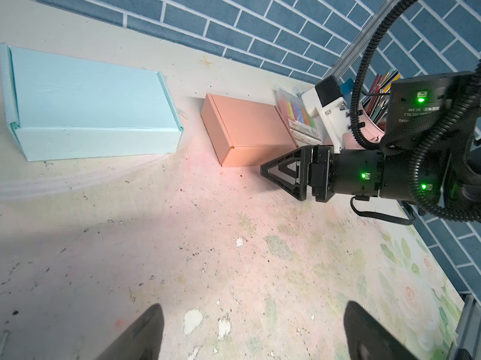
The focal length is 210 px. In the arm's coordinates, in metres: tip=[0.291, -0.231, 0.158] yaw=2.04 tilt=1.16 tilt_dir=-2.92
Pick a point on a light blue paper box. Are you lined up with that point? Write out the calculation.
Light blue paper box: at (84, 108)
Going straight down, the gripper lands at: (172, 335)
Offset right in the image ≈ -0.139 m
Offset up in the image ≈ 0.181 m
Image right, in the arm's axes = (cos(yaw), sin(yaw)) = (cos(2.04), sin(2.04)) = (-0.452, 0.892)
Image up, in the arm's axes = (-sin(yaw), cos(yaw)) = (-0.892, -0.452)
Move = offset right * image right + offset up * image up = -0.139 * (-0.452, 0.892) + 0.181 * (-0.892, -0.452) = (-0.099, -0.206) m
New position = tip + move = (0.291, -0.231) + (-0.099, -0.206) = (0.192, -0.437) m
Length of the move = sqrt((-0.099)^2 + (-0.206)^2) = 0.229 m
Lined up (within 0.02 m)? 0.229 >= 0.02, so no
